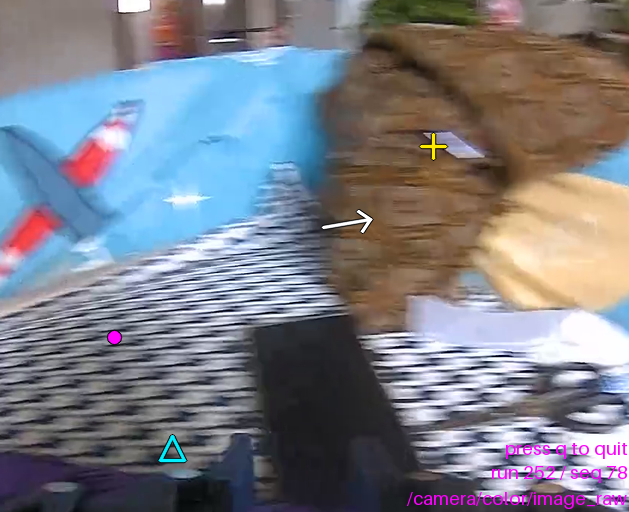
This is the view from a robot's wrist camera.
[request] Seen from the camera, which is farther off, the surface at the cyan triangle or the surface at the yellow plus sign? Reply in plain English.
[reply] I'd go with the surface at the yellow plus sign.
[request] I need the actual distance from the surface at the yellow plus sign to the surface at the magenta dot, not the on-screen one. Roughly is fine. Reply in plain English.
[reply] Somewhere around 0.25 m.
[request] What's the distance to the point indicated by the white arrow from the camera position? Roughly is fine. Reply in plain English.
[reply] 0.36 m from the camera.
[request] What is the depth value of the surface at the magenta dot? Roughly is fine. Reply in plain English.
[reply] Depth: 0.37 m.
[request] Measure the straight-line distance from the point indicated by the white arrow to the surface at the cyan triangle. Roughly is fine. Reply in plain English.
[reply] They're about 0.18 m apart.
